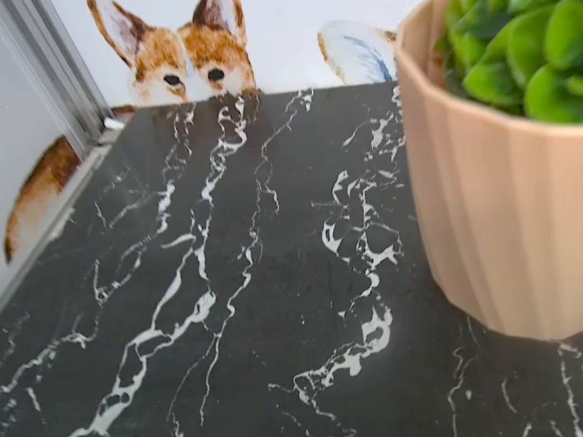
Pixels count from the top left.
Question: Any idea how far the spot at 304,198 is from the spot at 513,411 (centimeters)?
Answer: 18.9 centimeters

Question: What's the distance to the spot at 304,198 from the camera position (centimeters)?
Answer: 30.8 centimeters

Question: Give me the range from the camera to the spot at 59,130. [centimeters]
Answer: 45.8 centimeters

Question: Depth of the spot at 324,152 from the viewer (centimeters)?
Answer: 34.6 centimeters

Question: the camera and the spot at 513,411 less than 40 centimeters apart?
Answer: yes

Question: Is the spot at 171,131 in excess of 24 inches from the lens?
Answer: no

